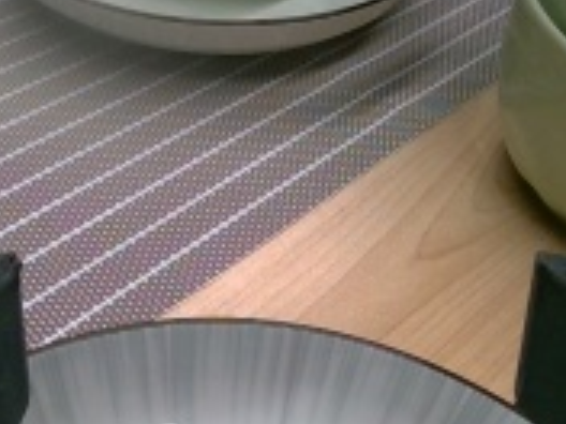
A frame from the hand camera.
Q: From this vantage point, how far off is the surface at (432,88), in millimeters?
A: 298 millimeters
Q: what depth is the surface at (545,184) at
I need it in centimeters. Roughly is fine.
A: 24 centimeters
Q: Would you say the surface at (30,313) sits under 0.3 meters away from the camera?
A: yes
